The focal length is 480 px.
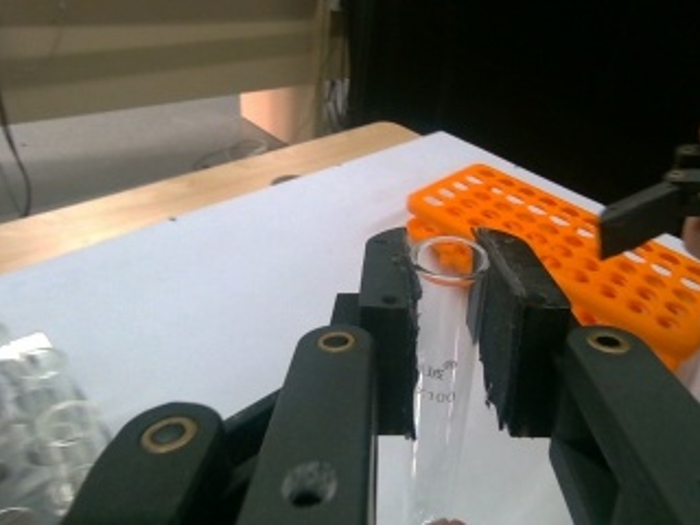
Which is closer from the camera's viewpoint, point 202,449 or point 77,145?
point 202,449

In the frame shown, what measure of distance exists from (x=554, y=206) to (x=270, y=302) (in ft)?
0.86

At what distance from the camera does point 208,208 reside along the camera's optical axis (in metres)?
0.46

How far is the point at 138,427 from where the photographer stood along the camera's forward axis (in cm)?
6.2

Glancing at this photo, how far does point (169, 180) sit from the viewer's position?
52.9 cm

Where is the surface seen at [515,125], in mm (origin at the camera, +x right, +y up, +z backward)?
(440, 364, -1226)

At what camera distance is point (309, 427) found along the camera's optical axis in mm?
58

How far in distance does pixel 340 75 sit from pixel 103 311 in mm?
1694

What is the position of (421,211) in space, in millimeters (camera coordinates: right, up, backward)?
(61, 44, -401)

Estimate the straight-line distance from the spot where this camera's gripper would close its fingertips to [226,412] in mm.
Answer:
214

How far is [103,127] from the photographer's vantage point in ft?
6.90

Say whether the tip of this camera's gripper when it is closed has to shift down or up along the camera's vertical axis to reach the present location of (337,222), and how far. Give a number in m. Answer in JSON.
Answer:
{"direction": "up", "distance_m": 0.041}

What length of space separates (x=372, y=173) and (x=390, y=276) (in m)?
0.46

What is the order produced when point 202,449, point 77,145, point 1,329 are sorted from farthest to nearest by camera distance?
point 77,145, point 1,329, point 202,449

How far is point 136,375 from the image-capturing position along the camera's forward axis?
0.30 m

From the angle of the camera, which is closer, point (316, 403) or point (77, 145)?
point (316, 403)

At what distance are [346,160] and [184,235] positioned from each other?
0.836 feet

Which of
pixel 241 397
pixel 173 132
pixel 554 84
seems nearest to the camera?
pixel 241 397

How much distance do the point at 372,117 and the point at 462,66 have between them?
0.34 m

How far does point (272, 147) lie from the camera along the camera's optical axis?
2.09m

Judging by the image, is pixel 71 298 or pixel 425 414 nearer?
pixel 425 414

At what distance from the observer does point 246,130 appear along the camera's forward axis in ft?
7.25

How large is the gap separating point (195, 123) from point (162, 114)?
0.18 meters

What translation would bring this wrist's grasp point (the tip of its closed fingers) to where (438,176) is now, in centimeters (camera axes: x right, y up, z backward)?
(8.5, 10.4, -44.2)

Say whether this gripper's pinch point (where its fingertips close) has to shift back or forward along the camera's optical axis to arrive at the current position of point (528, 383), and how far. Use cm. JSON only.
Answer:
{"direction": "back", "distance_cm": 3.0}

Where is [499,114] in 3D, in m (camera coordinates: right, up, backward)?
(0.407, 0.401, -1.254)

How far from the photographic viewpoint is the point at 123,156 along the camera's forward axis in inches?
75.47
